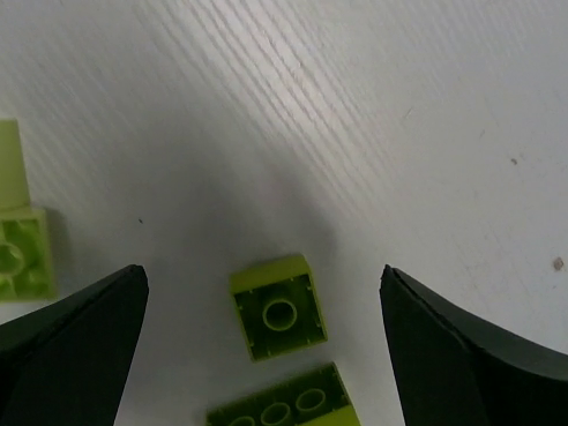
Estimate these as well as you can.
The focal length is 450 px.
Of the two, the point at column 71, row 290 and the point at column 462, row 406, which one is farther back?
the point at column 71, row 290
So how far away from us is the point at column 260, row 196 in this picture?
about 18.4 cm
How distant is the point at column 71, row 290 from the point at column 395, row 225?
about 13.8 cm
